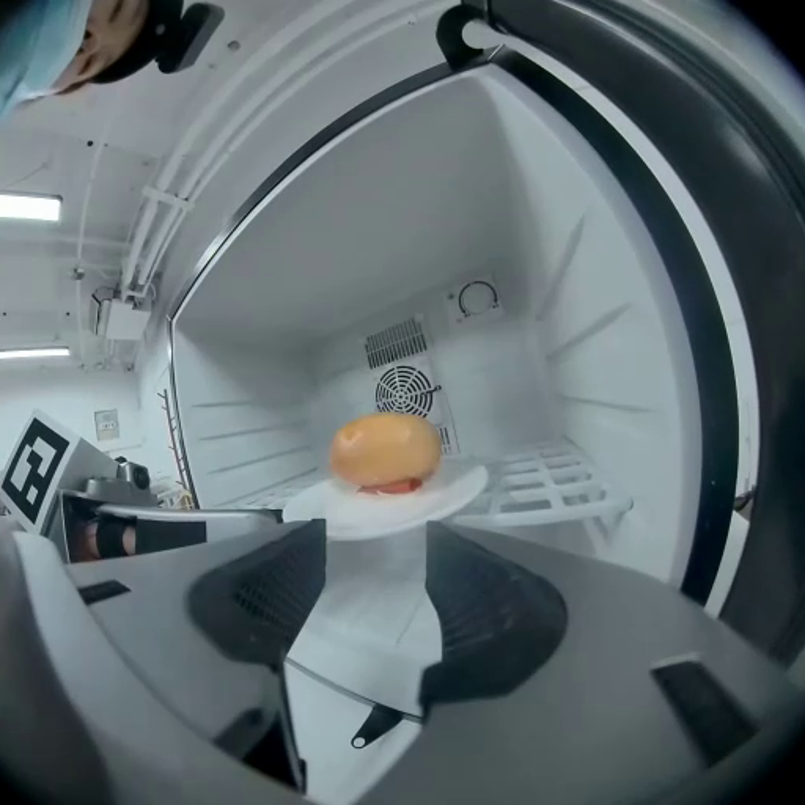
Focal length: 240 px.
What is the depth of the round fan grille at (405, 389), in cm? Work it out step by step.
Real size ≈ 7.6 cm
Opposite edges: (378, 386), (433, 393)
Size in pixels = √((433 - 378)² + (393 - 386)²) = 55 px
Depth = focal length · real size / size in pixels = 240 · 7.6 / 55 = 33.2 cm
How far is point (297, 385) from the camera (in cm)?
38.5
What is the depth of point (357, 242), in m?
0.191
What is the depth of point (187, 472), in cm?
22.4
